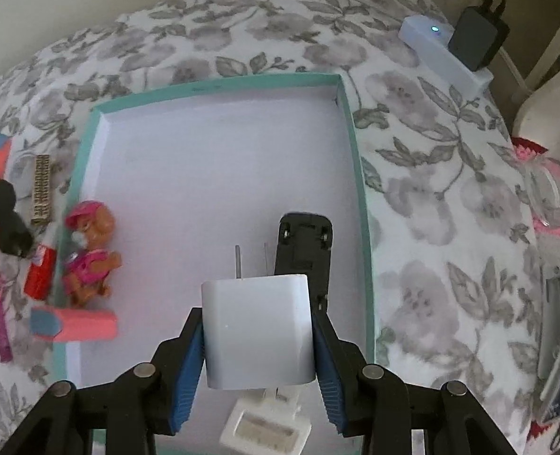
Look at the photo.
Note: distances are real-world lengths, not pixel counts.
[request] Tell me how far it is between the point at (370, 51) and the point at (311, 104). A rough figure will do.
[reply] 5 inches
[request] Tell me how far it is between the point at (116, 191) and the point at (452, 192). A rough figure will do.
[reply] 11 inches
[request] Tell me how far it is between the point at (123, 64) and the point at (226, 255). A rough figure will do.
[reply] 11 inches
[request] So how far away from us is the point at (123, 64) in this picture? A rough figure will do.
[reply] 11 inches
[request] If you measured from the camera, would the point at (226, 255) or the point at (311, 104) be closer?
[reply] The point at (226, 255)
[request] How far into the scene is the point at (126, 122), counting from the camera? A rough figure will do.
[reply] 10 inches
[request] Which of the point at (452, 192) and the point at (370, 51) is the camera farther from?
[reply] The point at (370, 51)
